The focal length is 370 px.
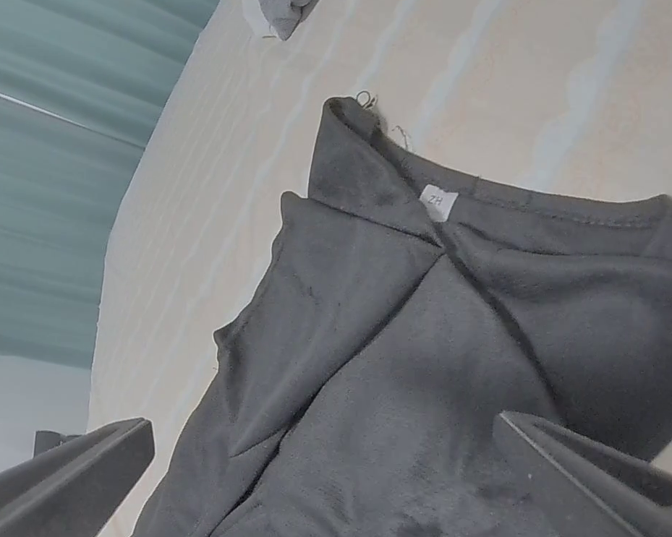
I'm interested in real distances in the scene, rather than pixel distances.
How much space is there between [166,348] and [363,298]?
341 millimetres

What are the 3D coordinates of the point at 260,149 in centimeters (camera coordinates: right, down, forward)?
(-7.3, -11.5, 34.9)

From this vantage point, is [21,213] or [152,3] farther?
[21,213]

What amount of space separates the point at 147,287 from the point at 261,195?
0.371 m

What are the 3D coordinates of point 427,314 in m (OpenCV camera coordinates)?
(0.036, 0.018, 0.146)

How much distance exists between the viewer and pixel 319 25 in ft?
1.054

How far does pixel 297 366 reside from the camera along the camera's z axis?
0.616ft

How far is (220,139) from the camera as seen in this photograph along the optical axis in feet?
1.530

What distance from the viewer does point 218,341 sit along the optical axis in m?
0.255

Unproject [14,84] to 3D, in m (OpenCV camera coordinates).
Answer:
(-1.300, -0.726, 1.095)

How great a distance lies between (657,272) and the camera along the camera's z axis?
0.088 metres

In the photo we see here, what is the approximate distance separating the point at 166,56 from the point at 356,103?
4.992 feet

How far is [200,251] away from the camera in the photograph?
406mm

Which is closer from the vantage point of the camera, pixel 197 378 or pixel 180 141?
pixel 197 378

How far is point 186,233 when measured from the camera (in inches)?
18.49

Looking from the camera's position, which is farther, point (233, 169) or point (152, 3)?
point (152, 3)

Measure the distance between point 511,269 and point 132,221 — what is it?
3.335 ft

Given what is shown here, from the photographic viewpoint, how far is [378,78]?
0.229 meters

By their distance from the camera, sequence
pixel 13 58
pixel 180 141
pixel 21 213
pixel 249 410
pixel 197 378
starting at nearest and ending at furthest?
pixel 249 410 → pixel 197 378 → pixel 180 141 → pixel 13 58 → pixel 21 213

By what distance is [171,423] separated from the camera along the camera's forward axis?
1.176ft

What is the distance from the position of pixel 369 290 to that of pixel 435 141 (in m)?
0.084

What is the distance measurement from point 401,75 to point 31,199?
1978 millimetres

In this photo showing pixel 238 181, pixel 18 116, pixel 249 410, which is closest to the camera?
pixel 249 410
